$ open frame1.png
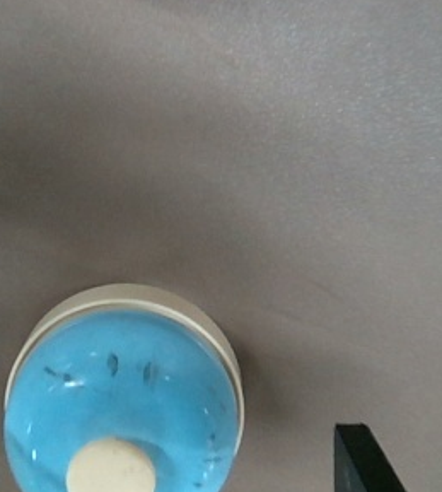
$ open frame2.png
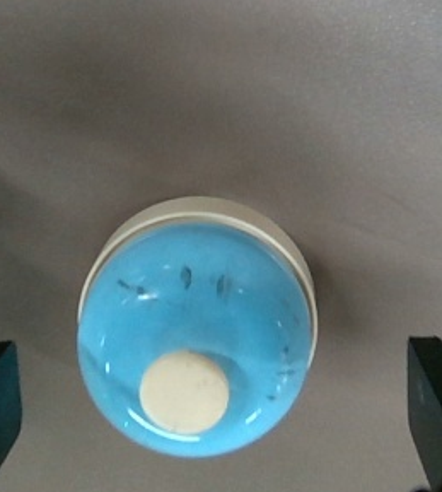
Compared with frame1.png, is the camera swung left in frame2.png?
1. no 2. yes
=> 2.
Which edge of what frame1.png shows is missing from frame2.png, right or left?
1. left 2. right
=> 2.
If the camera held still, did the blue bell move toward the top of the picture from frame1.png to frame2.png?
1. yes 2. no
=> 1.
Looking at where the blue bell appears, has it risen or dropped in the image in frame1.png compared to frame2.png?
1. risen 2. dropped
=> 2.
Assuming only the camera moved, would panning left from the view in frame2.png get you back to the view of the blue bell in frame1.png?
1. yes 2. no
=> 2.
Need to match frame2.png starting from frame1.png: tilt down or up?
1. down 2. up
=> 1.
